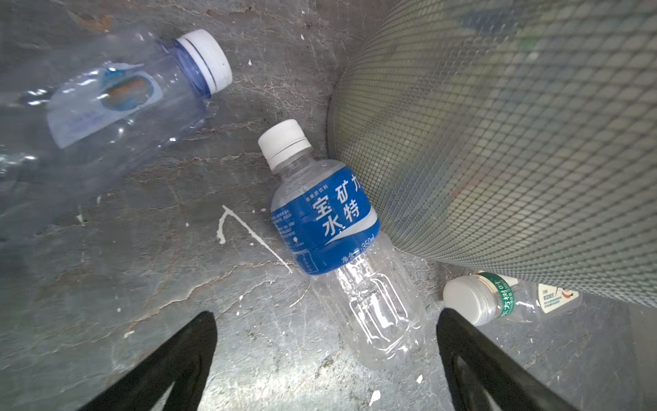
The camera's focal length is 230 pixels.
**The white cap at [199, 43] is where the blue-labelled bottle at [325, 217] has to end up. Which way does it move, left or right?
(1) right
(2) left**
2

**Advancing 0.04 metres: do the gripper fingertips stop short of the white cap at [199, 43]?
(1) No
(2) Yes**
2

**In this photo, which way must the blue-labelled bottle travel vertically to reach the white cap at [199, 43]: up or down?
(1) up
(2) down**
1

